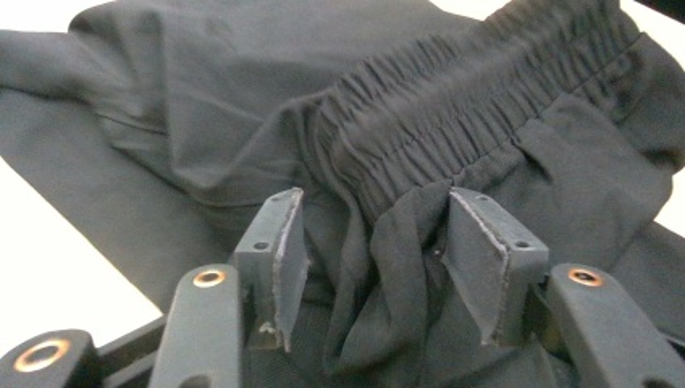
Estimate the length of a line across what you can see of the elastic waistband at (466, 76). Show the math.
Actual span ≈ 4.1 cm
Endpoints: (444, 36), (504, 142)
Span in the image = √((504 − 444)² + (142 − 36)²) = 122 px
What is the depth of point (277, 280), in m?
0.074
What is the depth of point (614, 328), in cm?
5.1
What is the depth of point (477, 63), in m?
0.117
